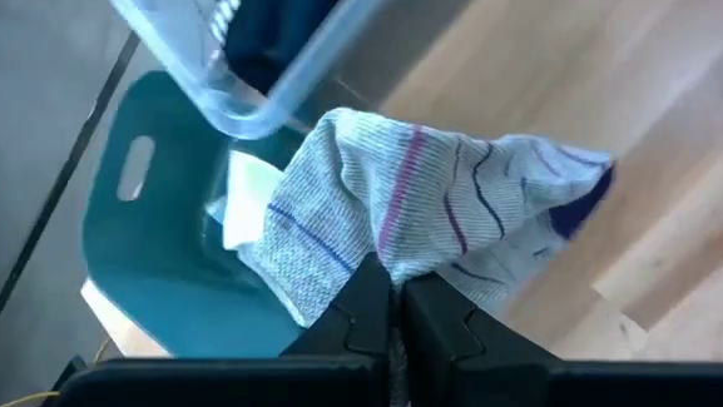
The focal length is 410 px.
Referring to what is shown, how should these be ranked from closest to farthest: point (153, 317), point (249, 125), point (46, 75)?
1. point (249, 125)
2. point (153, 317)
3. point (46, 75)

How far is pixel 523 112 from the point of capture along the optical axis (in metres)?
0.313

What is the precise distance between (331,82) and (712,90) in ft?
0.829

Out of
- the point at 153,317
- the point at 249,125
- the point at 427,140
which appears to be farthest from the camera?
the point at 153,317

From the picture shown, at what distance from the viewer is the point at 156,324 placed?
31.0 centimetres

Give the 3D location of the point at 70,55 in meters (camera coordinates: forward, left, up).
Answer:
(1.760, 1.295, 0.658)

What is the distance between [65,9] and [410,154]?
2319mm

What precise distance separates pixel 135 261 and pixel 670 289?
0.429 metres

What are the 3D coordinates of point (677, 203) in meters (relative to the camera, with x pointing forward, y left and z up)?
(0.277, -0.214, 0.000)

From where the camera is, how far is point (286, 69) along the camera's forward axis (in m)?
0.231

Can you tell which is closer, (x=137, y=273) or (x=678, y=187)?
(x=678, y=187)

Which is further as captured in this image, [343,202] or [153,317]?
[153,317]

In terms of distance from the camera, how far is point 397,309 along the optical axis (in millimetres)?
88

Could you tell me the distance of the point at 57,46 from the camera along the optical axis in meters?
1.800

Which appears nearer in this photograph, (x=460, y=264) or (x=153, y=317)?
(x=460, y=264)

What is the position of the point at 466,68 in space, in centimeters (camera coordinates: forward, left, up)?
(32.9, -8.4, 10.9)

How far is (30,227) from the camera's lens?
187.7 cm

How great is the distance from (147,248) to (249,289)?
0.345 ft

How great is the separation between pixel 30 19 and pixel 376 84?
233.4 centimetres

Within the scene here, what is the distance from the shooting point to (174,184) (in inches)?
15.85

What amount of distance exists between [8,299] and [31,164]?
69.9 centimetres

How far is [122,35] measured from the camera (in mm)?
1637

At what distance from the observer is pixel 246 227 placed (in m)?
0.327
